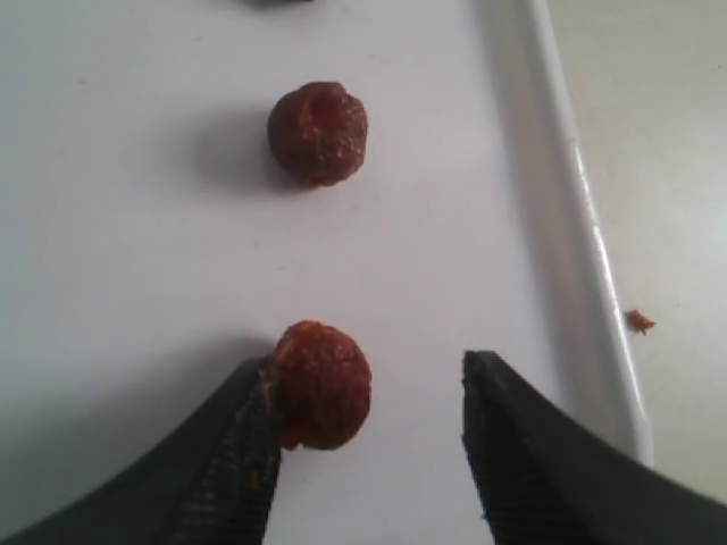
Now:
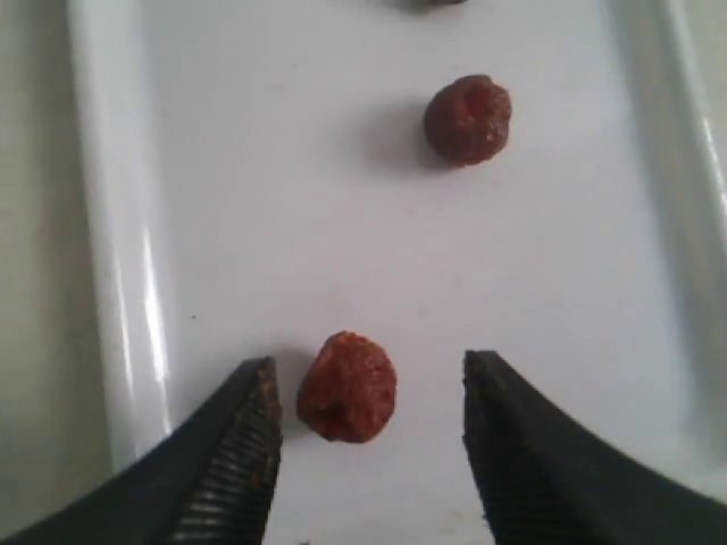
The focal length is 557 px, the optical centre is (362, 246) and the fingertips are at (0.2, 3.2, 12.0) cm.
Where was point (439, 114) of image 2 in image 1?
[282, 124]
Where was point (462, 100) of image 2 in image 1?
[309, 110]
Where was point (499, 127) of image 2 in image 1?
[352, 143]
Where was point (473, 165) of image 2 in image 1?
[328, 186]
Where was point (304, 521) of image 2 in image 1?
out of view
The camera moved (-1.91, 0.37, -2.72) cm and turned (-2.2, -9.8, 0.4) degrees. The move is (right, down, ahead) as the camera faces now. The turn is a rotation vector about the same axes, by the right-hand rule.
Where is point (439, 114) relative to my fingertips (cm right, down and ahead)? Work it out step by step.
In image 1: (282, 124)
Lens distortion: small
Without the rotation = (282, 124) rotated by (2.2, 9.8, -0.4) degrees = (377, 103)
Shift in x = 377 - 439 = -62 px
Pixels from centre = 377 - 362 = 15 px
Depth = (focal length · move right - pixels from centre · move ahead) / shift = (557 · (-1.91) - 15 · (-2.72)) / (-62) = (-1063.87 - (-40.8)) / (-62) = -1023.07 / (-62) = 16.5 cm
Right of the camera = (x - centre x) · depth / focal length = (439 - 362) · 16.5 / 557 = 2.3 cm
Down from the camera = (y - centre y) · depth / focal length = (114 - 246) · 16.5 / 557 = -3.9 cm
From the fingertips = (right, down, depth) - fingertips = (2.3, -3.9, 16.5) - (0.2, 3.2, 12.0) = (2.1, -7.1, 4.5) cm
Between the fingers? no
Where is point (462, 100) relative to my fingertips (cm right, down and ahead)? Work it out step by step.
In image 1: (309, 110)
Lens distortion: small
Without the rotation = (309, 110) rotated by (2.2, 9.8, -0.4) degrees = (403, 87)
Shift in x = 403 - 462 = -59 px
Pixels from centre = 403 - 362 = 41 px
Depth = (focal length · move right - pixels from centre · move ahead) / shift = (557 · (-1.91) - 41 · (-2.72)) / (-59) = (-1063.87 - (-111.52)) / (-59) = -952.35 / (-59) = 16.1 cm
Right of the camera = (x - centre x) · depth / focal length = (462 - 362) · 16.1 / 557 = 2.9 cm
Down from the camera = (y - centre y) · depth / focal length = (100 - 246) · 16.1 / 557 = -4.2 cm
From the fingertips = (right, down, depth) - fingertips = (2.9, -4.2, 16.1) - (0.2, 3.2, 12.0) = (2.7, -7.4, 4.1) cm
Between the fingers? no
